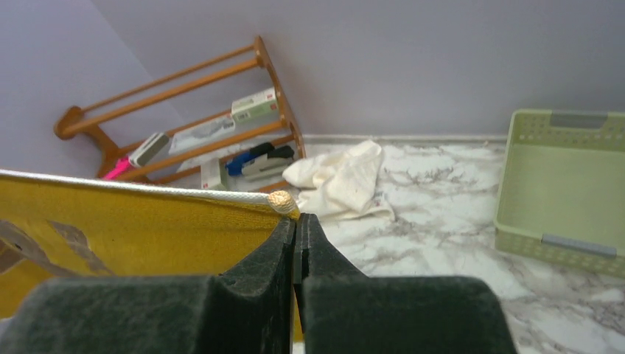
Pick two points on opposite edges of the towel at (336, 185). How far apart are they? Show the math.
True size ≈ 15.5 cm
Endpoints: (330, 153), (343, 218)
Size in the image = √((343 - 330)² + (218 - 153)²) = 66 px
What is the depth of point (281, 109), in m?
0.71
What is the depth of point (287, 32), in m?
0.68
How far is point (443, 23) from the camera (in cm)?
56.7
